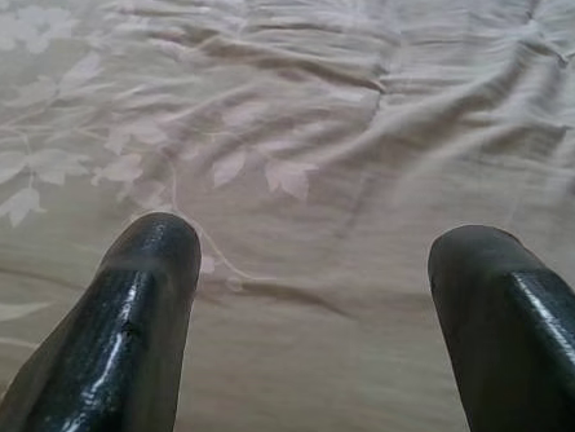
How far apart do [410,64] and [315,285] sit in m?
0.231

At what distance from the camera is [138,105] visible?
1.292 ft

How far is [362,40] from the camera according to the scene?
0.458m

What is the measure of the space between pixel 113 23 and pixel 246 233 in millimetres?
257

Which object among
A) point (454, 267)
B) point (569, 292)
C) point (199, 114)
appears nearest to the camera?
point (569, 292)

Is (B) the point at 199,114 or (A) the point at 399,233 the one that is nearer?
(A) the point at 399,233

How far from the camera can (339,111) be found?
39.8cm

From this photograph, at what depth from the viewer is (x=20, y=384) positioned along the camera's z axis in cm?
6.2

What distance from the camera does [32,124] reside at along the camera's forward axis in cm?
37.6

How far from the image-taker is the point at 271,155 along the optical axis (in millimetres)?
367

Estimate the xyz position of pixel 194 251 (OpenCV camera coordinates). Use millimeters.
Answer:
(-18, 7, 102)

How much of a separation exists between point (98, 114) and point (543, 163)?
324 mm

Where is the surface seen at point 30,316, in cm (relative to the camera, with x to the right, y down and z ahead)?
(-14.4, 5.6, 28.7)

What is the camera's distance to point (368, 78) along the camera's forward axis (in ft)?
1.393

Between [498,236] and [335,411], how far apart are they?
0.197 m

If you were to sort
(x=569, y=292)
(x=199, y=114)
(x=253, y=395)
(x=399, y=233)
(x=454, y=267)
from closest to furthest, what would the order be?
(x=569, y=292), (x=454, y=267), (x=253, y=395), (x=399, y=233), (x=199, y=114)

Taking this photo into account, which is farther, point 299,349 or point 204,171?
point 204,171

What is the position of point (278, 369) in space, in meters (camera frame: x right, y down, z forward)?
(-0.005, 0.081, 0.275)

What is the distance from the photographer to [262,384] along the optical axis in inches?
10.62

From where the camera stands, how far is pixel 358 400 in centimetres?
26.7

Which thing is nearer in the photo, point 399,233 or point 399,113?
point 399,233

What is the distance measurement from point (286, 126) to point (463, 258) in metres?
0.307

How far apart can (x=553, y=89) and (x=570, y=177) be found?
0.098 metres
